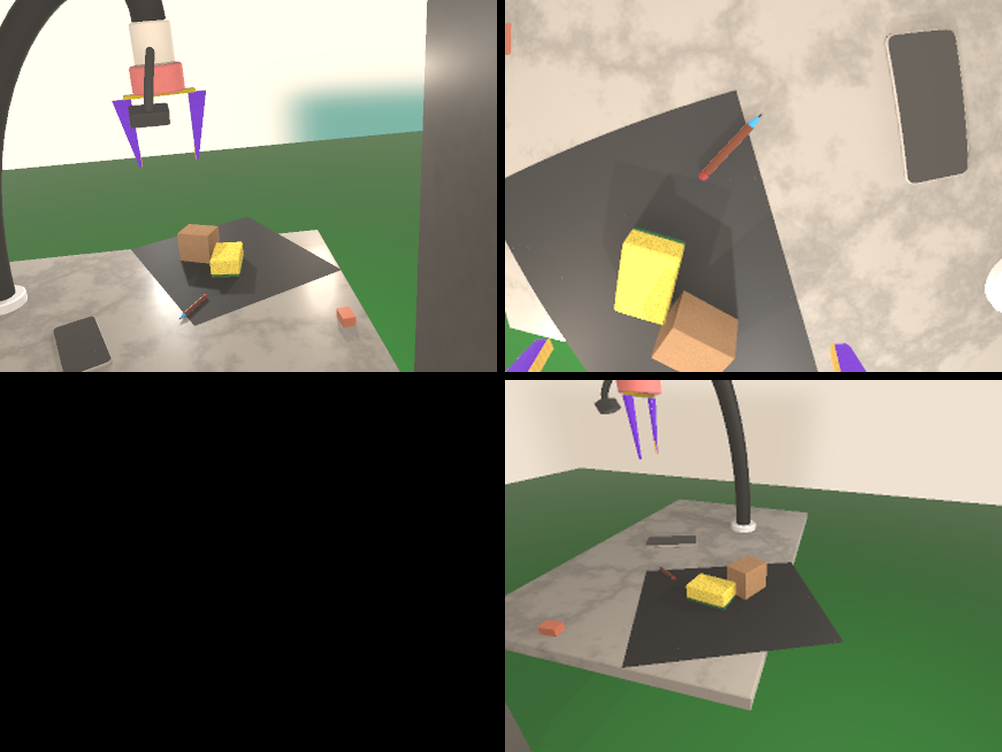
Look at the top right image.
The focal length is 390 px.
Q1. Lateral offset direction of the sponge seen at (647, 275) relative to the TCP: left or right?
A1. My answer: left.

Q2. Am I, at my fingertips, closer than 20 cm to the box seen at (697, 339)? (yes/no)
A2. no

Q3. Determine whether the pen is within 70 cm of the end-effector fingertips. (yes/no)
A3. yes

